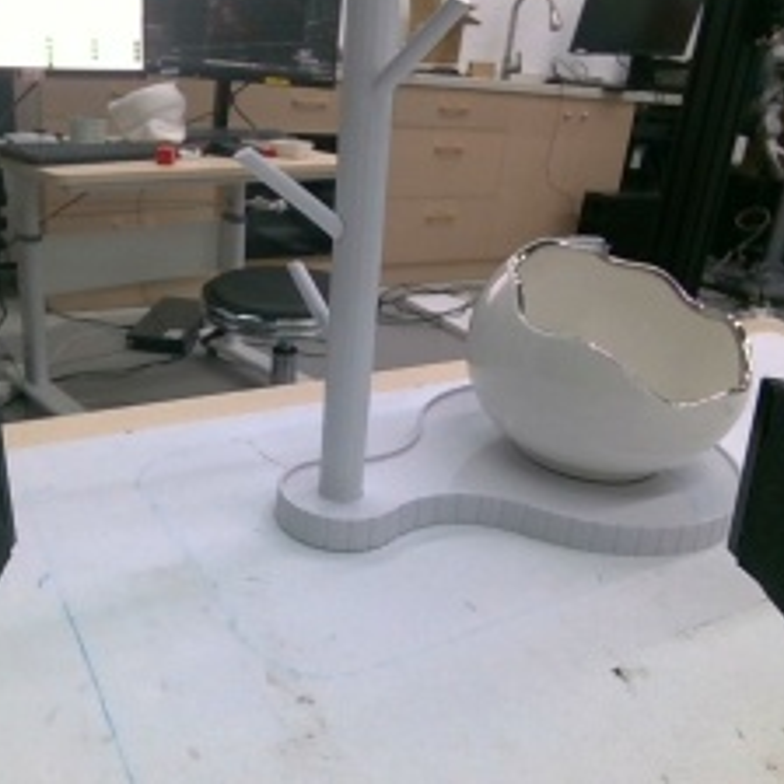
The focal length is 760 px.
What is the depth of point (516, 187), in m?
3.22
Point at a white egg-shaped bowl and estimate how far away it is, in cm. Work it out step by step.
Position in the image: (610, 365)
Edges: (488, 289), (713, 443)
Span in pixels = √((713 − 488)² + (443 − 289)²) = 273 px
True span ≈ 12.4 cm
Depth = focal length × true span ÷ span in pixels = 760 × 12.4 ÷ 273 = 34.5 cm
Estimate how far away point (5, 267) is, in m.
2.69
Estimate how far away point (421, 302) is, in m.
3.02
